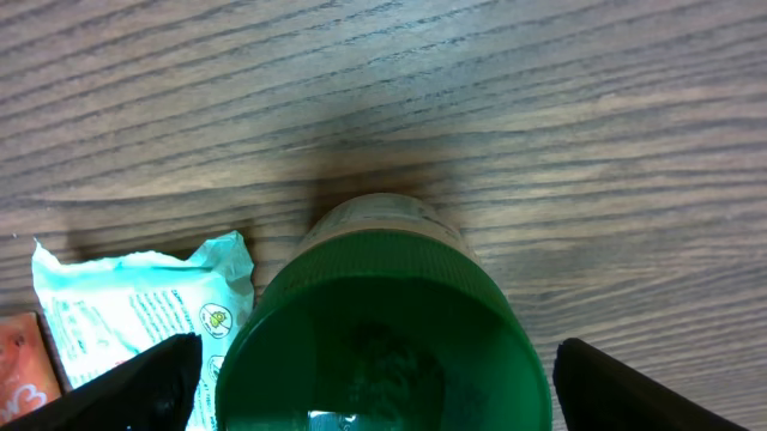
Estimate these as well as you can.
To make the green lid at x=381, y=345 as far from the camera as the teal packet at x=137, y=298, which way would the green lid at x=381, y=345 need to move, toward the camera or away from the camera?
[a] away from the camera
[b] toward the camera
[a]

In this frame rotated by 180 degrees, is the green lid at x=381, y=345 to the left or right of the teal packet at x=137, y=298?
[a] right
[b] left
[b]

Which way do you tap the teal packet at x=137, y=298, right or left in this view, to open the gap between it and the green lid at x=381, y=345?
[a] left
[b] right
[a]

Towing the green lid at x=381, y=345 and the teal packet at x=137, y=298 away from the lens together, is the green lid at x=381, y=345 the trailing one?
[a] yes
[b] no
[a]

